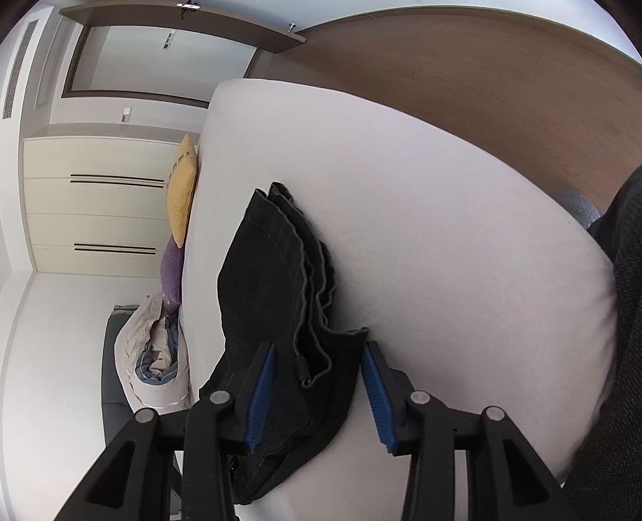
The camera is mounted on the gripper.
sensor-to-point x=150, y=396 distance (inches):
33.0
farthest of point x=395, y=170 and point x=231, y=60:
point x=231, y=60
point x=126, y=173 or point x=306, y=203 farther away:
point x=126, y=173
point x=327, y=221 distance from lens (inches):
8.4
